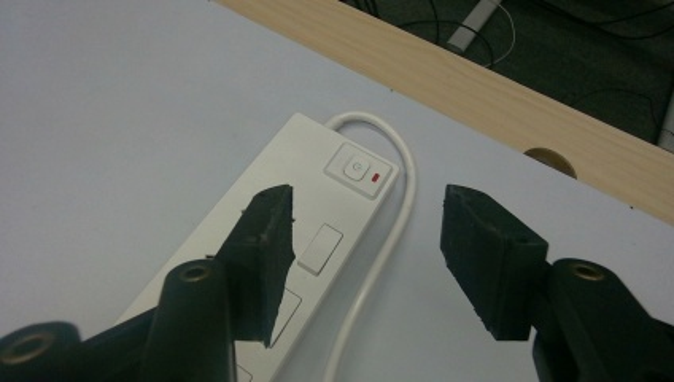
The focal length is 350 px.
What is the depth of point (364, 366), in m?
0.196
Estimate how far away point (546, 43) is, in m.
1.302
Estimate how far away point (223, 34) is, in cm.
30.9
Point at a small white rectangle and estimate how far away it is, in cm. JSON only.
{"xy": [315, 258], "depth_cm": 19.7}
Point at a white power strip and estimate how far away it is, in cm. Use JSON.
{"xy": [340, 177], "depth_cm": 22.1}
